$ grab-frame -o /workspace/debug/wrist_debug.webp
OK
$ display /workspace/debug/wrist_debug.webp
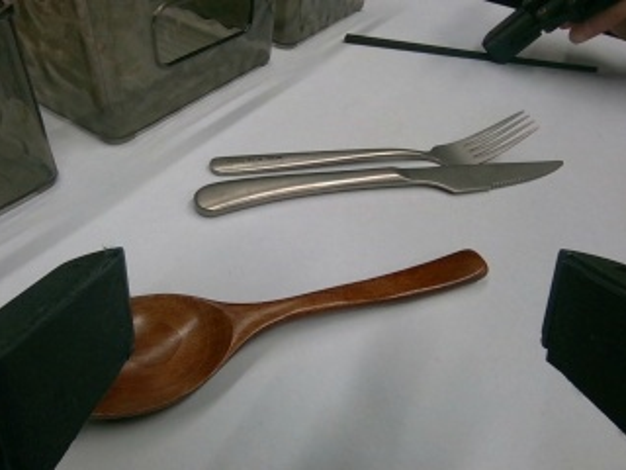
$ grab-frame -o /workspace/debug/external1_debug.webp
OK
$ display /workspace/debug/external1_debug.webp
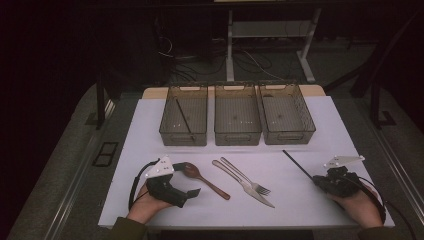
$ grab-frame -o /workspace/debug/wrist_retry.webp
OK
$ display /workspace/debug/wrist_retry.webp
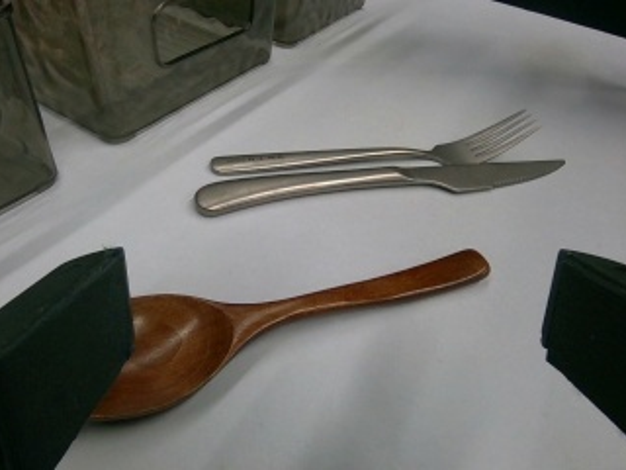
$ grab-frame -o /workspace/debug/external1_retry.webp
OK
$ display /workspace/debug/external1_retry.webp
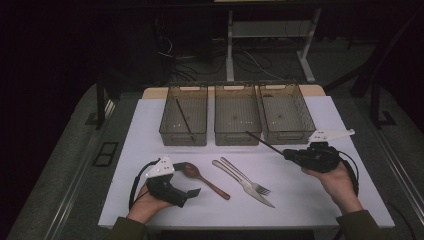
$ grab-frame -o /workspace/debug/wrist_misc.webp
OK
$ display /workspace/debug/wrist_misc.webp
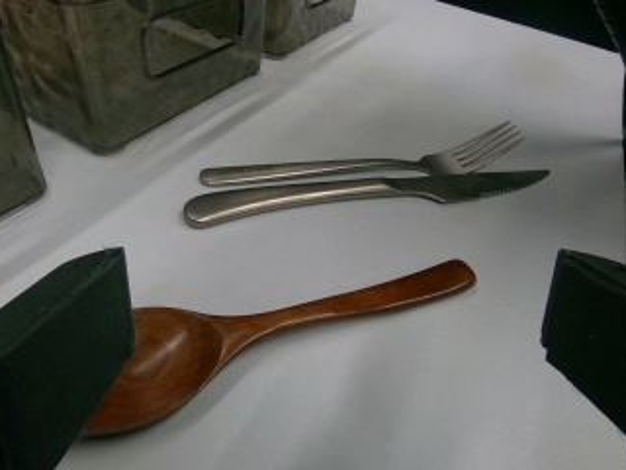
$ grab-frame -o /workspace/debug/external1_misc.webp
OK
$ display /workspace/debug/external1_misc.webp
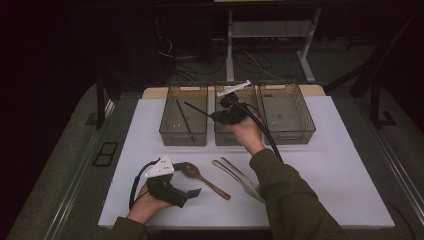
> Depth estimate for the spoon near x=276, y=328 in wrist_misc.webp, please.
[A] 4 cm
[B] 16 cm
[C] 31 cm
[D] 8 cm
B
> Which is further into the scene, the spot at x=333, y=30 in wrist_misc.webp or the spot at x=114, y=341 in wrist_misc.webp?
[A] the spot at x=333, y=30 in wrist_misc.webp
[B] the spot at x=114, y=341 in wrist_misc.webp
A
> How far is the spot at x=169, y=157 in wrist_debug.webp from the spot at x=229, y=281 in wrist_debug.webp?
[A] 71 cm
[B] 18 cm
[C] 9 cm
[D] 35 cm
C
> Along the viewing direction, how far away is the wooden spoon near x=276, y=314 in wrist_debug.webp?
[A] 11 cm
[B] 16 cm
B
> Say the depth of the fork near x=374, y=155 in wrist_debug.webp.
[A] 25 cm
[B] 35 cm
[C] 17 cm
A
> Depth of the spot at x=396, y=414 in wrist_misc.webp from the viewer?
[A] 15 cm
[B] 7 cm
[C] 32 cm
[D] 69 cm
A
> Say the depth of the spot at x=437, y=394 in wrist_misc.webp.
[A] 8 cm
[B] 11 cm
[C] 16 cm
C
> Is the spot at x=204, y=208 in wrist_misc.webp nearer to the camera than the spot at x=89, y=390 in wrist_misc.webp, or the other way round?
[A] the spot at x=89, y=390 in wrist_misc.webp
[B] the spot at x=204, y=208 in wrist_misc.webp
A
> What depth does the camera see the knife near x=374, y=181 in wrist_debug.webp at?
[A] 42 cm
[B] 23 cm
B
